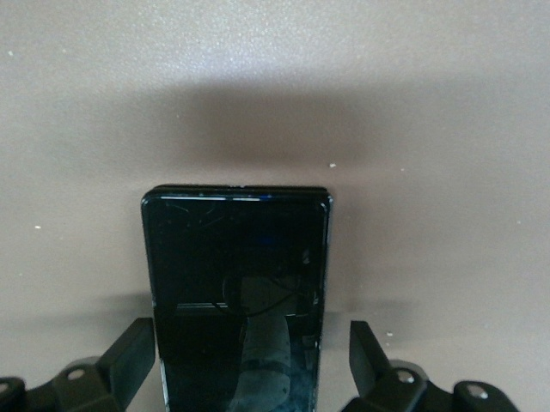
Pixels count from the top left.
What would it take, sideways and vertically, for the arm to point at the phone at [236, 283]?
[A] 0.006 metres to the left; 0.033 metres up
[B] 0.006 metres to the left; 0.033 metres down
A
